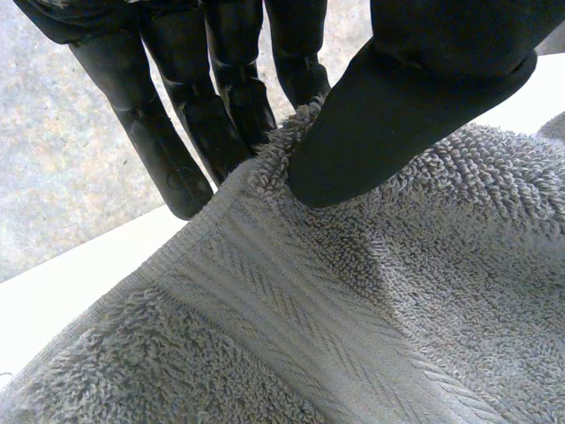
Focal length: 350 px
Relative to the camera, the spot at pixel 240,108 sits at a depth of 0.145 m.
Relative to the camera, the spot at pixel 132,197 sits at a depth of 0.626 m.
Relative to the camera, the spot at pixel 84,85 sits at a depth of 0.550 m.
